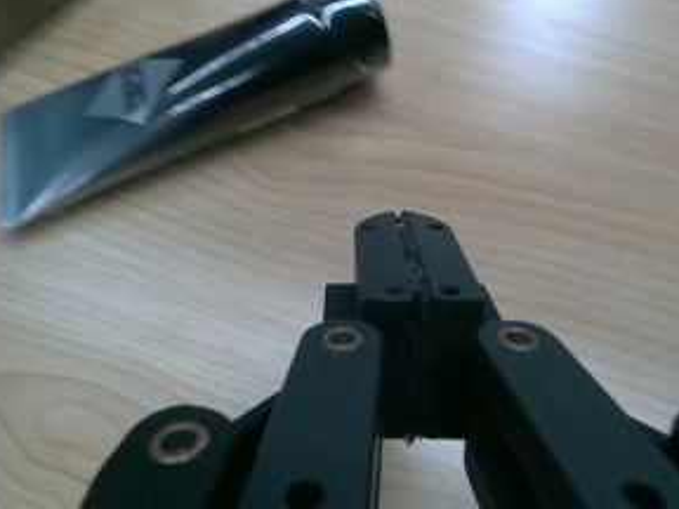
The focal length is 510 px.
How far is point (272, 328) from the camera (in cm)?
15.1
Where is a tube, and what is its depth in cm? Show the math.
Position in the image: (199, 86)
Edge pixels: (163, 49), (204, 147)
Size in the image = √((204 - 163)² + (147 - 49)²) = 106 px
True size ≈ 3.8 cm
Distance = focal length × true size / size in the image = 510 × 3.8 / 106 = 18.3 cm
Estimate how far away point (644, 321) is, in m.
0.155
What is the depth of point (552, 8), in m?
0.241
